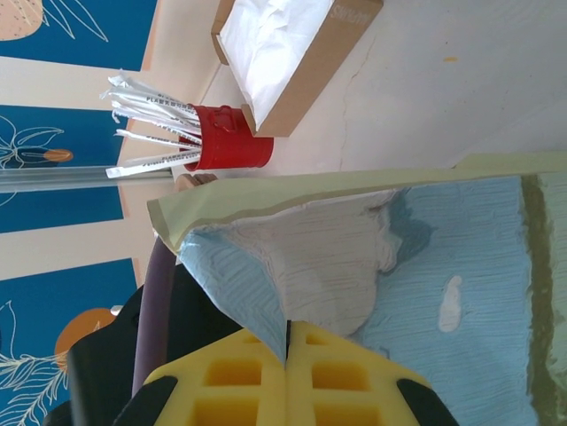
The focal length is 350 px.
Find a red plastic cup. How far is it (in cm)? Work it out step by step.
Pixel: (231, 146)
Edges: (229, 106), (229, 168)
Size in the image = 168 − 106 = 62 px
Actual size ≈ 8.7 cm
Depth = focal length × actual size / size in the image = 350 × 8.7 / 62 = 49.1 cm
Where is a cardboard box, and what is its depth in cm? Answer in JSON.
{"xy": [349, 18], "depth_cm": 34.1}
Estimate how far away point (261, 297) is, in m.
0.08
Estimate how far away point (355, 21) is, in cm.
34.7
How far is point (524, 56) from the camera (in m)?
0.25
